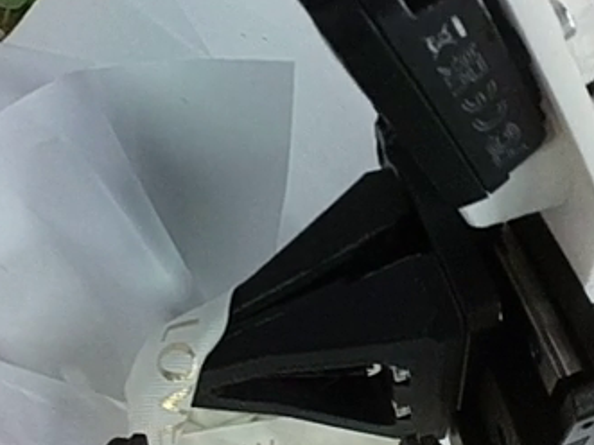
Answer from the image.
What depth would a depth sensor at the camera report for the spot at 67,234? (Unit: cm) Digits only.
16.5
What depth would a depth sensor at the camera report for the spot at 264,97? (Unit: cm) Digits only.
19.7
What depth would a depth sensor at the camera report for the spot at 591,203? (Unit: cm) Digits only.
10.3
What depth would a depth sensor at the camera report for the spot at 164,15? (Unit: cm) Digits only.
25.0
What depth would a depth sensor at the camera report for the spot at 505,410? (Unit: cm) Digits only.
12.8
What depth would a depth sensor at the camera report for the spot at 325,27? (Unit: cm) Digits only.
7.7
